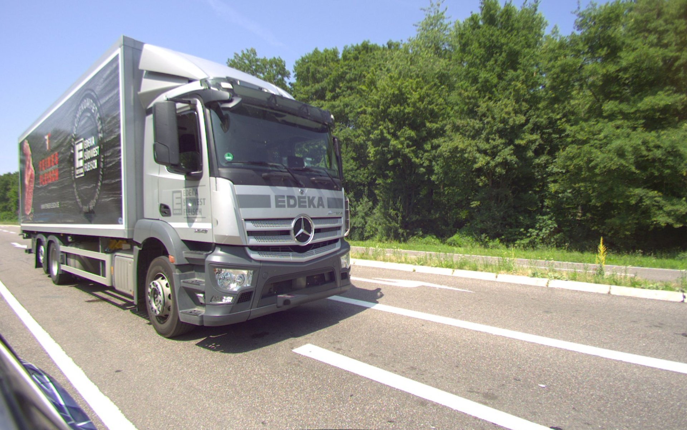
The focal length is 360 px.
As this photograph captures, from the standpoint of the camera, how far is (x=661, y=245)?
2230 cm

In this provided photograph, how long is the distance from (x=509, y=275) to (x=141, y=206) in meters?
7.14

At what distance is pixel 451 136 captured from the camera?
22.8 m

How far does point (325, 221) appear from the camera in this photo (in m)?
4.95

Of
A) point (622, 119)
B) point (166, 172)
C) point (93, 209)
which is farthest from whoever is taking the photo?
point (622, 119)

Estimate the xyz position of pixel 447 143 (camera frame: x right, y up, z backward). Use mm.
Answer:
(7093, 4439, -23278)

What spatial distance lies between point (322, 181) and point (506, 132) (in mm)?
19442

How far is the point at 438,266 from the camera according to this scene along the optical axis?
8979 millimetres

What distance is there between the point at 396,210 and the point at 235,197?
23962 mm

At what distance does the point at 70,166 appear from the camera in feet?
21.8

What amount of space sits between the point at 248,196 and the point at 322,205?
1192 millimetres

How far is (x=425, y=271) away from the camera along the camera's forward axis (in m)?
8.88

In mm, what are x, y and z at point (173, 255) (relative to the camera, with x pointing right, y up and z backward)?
(-2466, -611, -5350)

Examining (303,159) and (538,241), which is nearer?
(303,159)

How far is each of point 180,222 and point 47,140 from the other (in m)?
5.94

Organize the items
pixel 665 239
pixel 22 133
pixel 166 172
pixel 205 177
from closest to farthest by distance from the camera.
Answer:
pixel 205 177
pixel 166 172
pixel 22 133
pixel 665 239

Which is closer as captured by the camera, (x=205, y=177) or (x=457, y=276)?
(x=205, y=177)

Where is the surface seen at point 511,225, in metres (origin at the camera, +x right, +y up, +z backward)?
(11.39, -0.76, -23.48)

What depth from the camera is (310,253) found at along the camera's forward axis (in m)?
4.67

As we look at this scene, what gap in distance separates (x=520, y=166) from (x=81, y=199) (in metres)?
21.9

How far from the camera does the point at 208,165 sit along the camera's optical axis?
391cm

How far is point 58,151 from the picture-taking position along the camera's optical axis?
732 cm

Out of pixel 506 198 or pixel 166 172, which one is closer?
pixel 166 172
